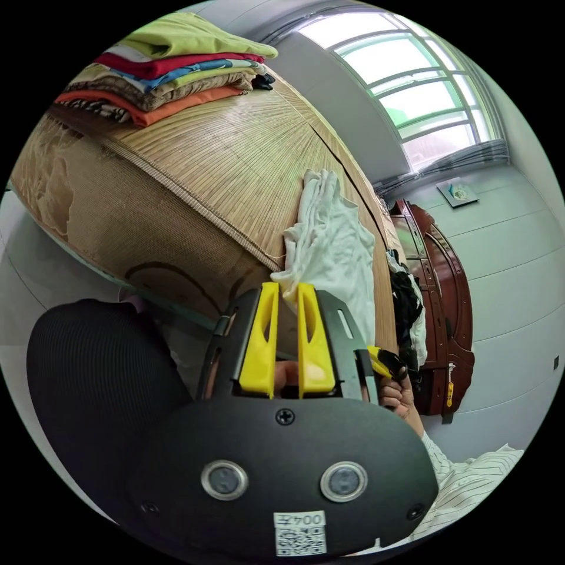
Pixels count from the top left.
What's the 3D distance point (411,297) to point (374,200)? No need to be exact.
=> approx. 204 centimeters
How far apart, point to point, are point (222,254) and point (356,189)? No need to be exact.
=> approx. 166 centimeters
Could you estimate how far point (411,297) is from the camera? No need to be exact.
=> approx. 145 centimeters
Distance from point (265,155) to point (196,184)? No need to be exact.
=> approx. 32 centimeters
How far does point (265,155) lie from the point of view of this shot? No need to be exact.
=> approx. 43 centimeters
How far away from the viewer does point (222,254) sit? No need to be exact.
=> approx. 31 centimeters
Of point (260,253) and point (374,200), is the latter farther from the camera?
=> yep
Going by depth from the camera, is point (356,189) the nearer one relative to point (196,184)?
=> nope
